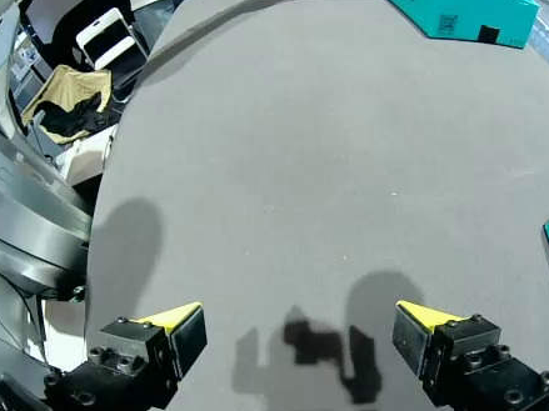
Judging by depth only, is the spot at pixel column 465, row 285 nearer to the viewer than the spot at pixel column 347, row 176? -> Yes.
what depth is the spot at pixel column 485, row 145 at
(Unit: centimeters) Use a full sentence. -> The spot at pixel column 485, row 145 has a depth from the camera of 25.9 cm.
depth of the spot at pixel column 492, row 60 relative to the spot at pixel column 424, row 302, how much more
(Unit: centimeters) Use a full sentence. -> The front-to-back separation from the spot at pixel column 424, row 302 back to the spot at pixel column 492, row 60 is 11.7 cm.
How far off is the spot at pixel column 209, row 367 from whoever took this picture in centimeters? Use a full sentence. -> From the viewpoint of this photo, the spot at pixel column 209, row 367 is 22.5 cm away.
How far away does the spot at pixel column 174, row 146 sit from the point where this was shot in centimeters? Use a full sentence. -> From the look of it, the spot at pixel column 174, row 146 is 36.5 cm from the camera.
